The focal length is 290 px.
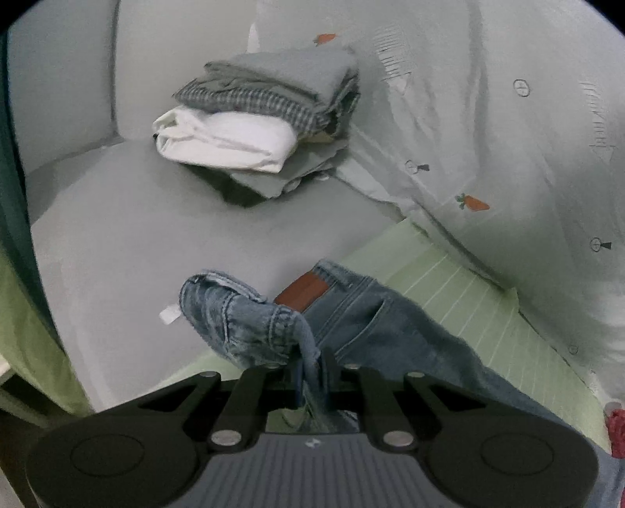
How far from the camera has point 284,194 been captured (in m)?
0.545

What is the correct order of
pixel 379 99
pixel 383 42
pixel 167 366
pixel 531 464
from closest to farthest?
pixel 531 464, pixel 167 366, pixel 383 42, pixel 379 99

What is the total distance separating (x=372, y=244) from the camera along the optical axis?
1.698ft

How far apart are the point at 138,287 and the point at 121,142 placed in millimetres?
471

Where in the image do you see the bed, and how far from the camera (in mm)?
[117, 242], 365 mm

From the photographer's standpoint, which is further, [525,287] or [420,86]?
[525,287]

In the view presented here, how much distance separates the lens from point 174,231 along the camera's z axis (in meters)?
0.410

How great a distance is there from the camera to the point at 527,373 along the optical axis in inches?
16.72

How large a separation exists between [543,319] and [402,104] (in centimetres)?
54.4

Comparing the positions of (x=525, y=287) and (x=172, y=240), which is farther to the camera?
(x=525, y=287)

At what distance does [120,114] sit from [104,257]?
438 millimetres

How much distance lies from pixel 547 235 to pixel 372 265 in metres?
0.346

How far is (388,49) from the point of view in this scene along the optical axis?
384 mm

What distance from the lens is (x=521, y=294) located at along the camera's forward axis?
51.6 centimetres

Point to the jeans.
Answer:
(363,313)

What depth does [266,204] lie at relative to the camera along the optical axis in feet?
1.668

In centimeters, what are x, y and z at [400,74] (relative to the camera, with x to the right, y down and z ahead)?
(15.2, -36.8, 40.6)

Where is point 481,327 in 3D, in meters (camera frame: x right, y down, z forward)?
(0.304, 0.084, 0.465)

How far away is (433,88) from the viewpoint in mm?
388
